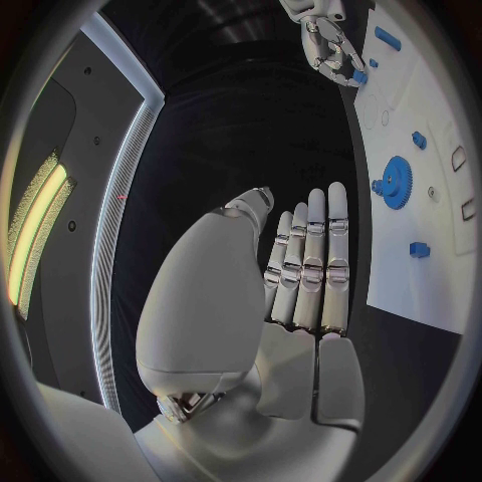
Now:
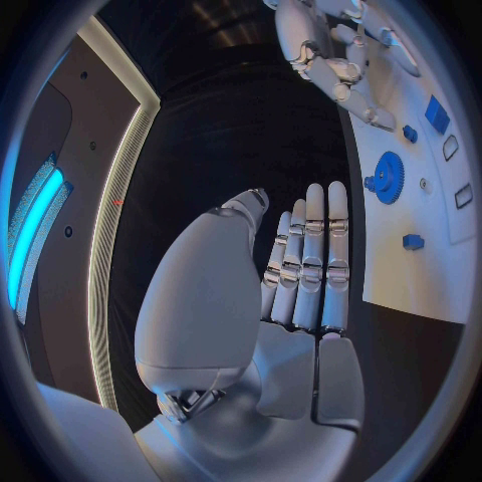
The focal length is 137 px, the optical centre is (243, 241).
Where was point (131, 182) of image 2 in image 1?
[135, 177]
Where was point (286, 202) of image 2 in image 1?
[290, 201]
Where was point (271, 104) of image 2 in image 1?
[277, 102]
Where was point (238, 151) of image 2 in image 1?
[243, 148]
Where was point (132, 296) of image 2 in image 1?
[134, 291]
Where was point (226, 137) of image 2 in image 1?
[231, 133]
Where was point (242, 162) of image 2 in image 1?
[247, 159]
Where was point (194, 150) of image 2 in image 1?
[199, 146]
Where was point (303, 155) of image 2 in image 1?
[309, 154]
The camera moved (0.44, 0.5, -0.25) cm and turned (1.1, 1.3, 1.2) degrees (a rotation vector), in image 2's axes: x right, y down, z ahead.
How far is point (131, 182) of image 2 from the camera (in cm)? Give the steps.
Same point in image 1: (135, 177)
Lens distortion: too large to triangulate
Depth ~ 101.7 cm
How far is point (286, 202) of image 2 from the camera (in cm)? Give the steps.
Same point in image 1: (290, 201)
Lens distortion: too large to triangulate
Depth ~ 54.0 cm
